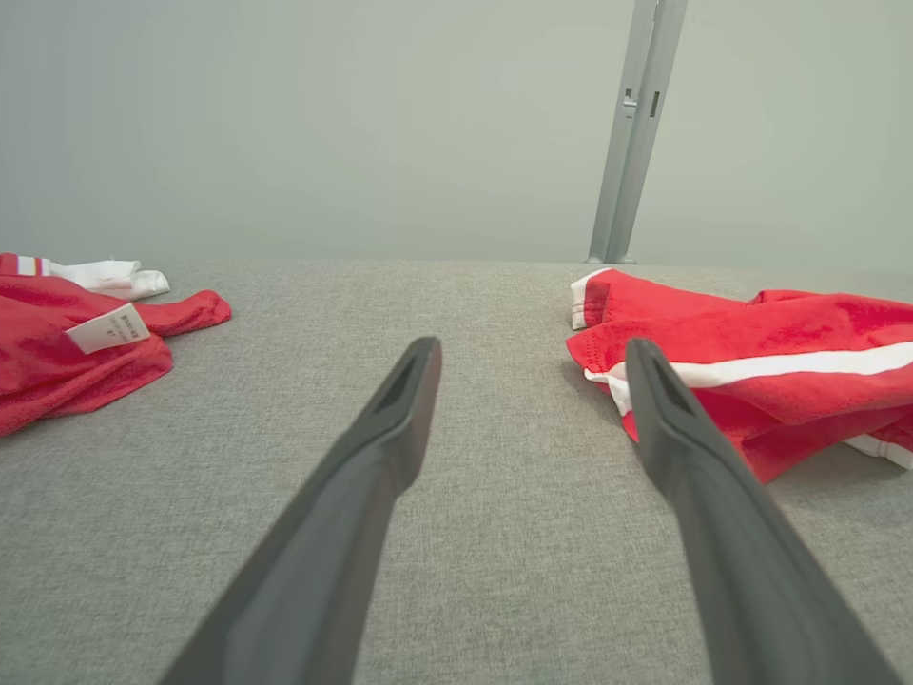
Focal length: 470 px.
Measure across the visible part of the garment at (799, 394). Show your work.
True span: about 9.9 cm
Opposite edges: (792, 465), (810, 293)
Span in the image = sqrt((810 - 792)^2 + (465 - 293)^2) = 173 px
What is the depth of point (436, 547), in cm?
19.1
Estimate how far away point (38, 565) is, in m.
0.168
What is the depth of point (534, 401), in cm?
26.6
